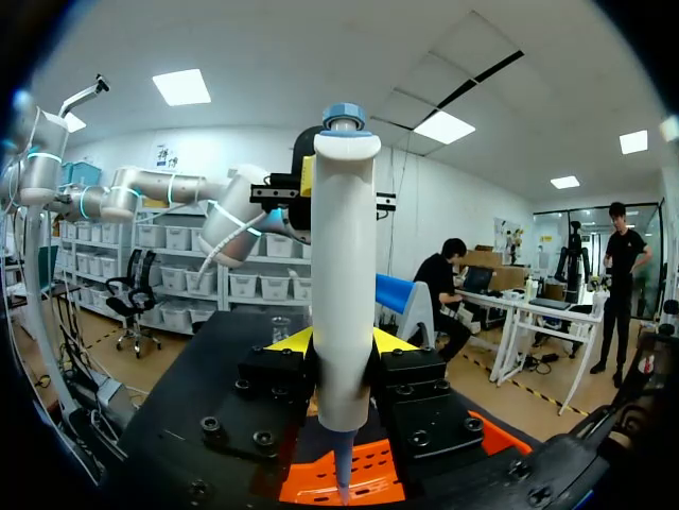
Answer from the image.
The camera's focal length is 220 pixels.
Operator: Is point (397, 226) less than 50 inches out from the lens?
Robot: No.
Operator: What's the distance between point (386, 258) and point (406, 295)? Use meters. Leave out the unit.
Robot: 2.574
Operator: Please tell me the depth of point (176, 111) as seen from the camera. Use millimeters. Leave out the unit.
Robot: 1799
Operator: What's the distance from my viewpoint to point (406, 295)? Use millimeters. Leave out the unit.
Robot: 431
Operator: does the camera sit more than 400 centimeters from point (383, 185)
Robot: No.
